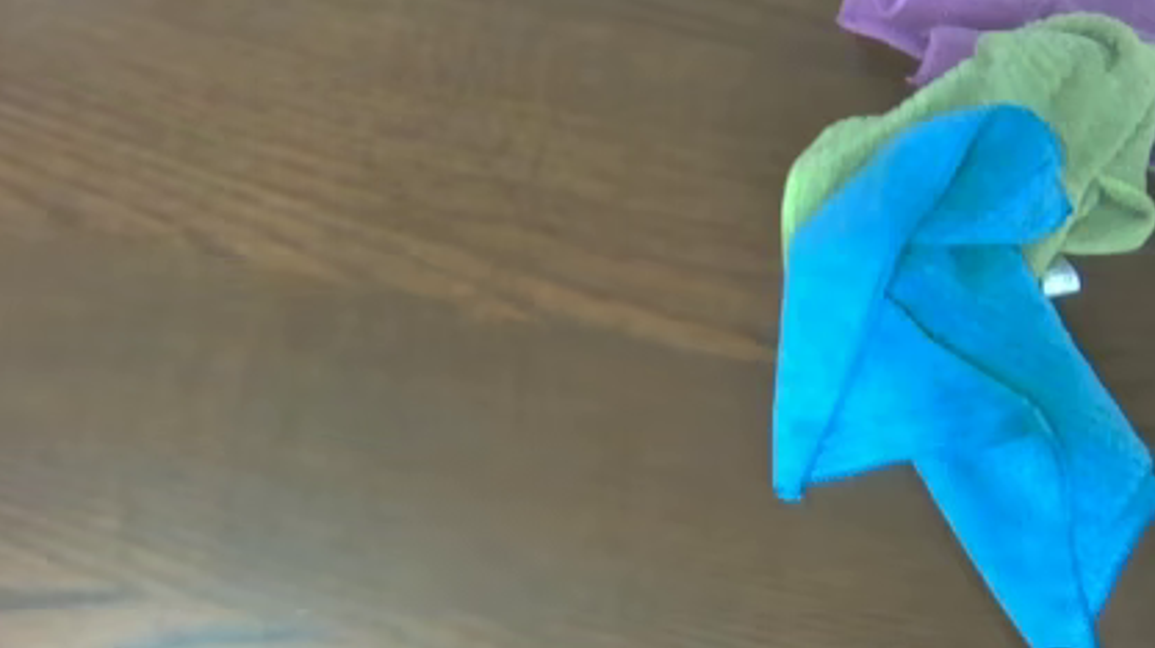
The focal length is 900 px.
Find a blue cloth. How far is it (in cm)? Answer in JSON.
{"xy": [932, 372], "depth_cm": 42.6}
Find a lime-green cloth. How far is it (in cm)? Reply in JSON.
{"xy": [1073, 67], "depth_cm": 43.3}
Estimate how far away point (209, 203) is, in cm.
50.0
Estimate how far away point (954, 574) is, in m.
0.440
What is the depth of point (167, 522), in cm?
45.4
